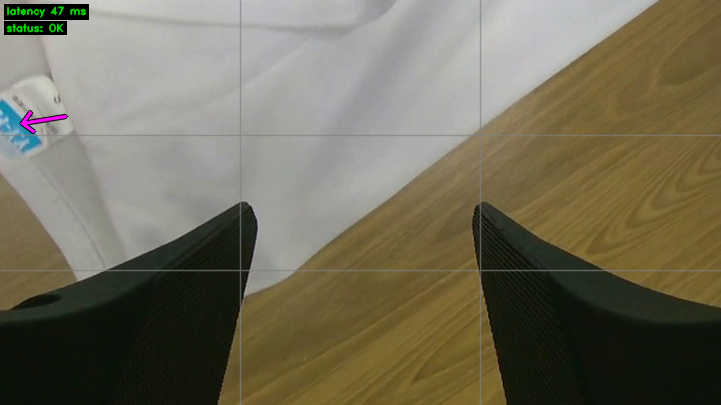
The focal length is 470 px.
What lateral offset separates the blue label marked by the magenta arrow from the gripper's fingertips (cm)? 13.6 cm left
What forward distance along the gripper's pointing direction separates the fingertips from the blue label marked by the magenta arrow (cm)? 4.7 cm
